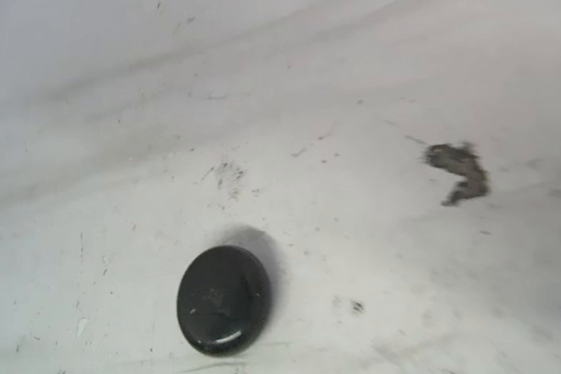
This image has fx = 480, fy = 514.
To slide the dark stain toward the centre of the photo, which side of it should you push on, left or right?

Right.

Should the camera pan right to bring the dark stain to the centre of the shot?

Yes.

